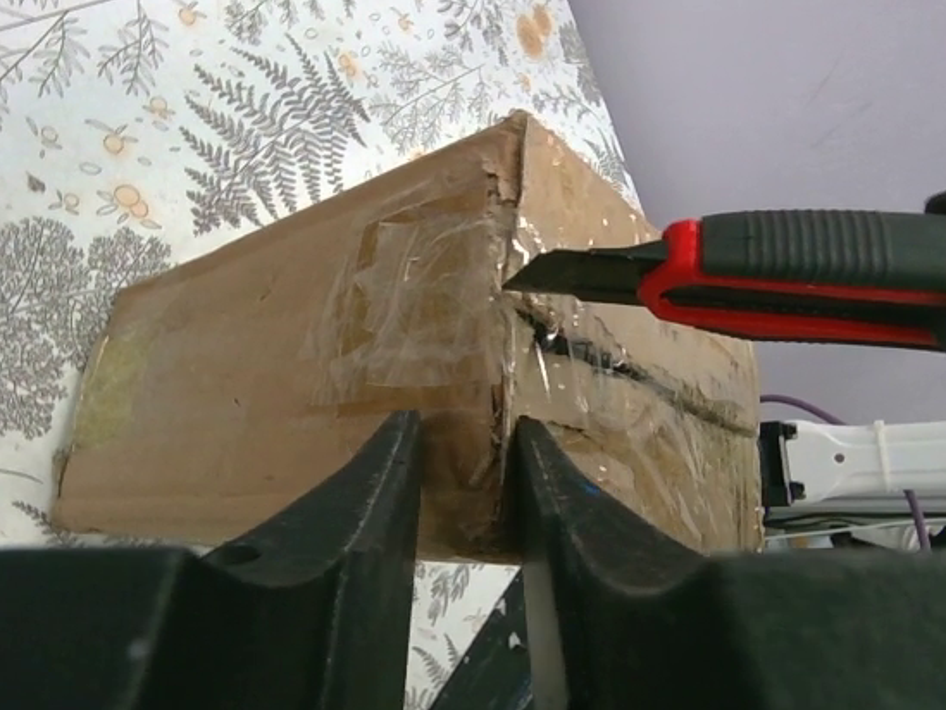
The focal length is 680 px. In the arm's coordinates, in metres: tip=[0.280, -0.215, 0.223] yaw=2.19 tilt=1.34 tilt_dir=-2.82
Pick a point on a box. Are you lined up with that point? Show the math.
Box: pixel (245, 367)
Where the gripper would land, going straight down: (79, 489)
Offset right in the picture ≈ -0.010 m, after correcting for the viewing angle (in raw pixels, the point is right of the landing spot)
Offset up in the picture ≈ 0.026 m
Picture right, in the arm's axes = (cos(yaw), sin(yaw)) = (cos(2.19), sin(2.19)) = (-0.580, 0.814)
Picture up, in the arm's axes = (-sin(yaw), cos(yaw)) = (-0.814, -0.580)
Move = offset right * picture right + offset up * picture up = -0.010 * (-0.580, 0.814) + 0.026 * (-0.814, -0.580) = (-0.015, -0.023) m
Target = tip + move = (0.280, -0.215) + (-0.015, -0.023) = (0.265, -0.238) m
Distance to move = sqrt((-0.015)^2 + (-0.023)^2) = 0.027 m
Lined up (within 0.02 m)? 0.027 >= 0.02, so no
